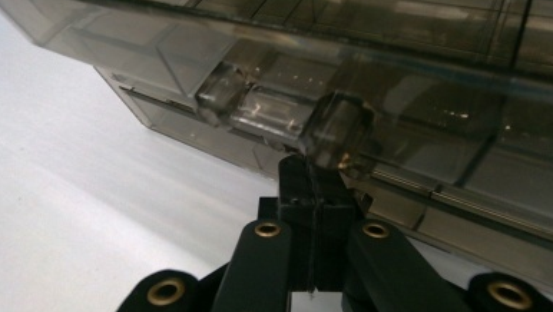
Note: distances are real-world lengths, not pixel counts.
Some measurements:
The vector from the spot at x=248, y=155 to the spot at x=179, y=67 has a length of 68 millimetres.
The spot at x=205, y=132 has a depth from the camera of 145 millimetres.
The spot at x=248, y=155 lies at roughly 142 millimetres from the camera.
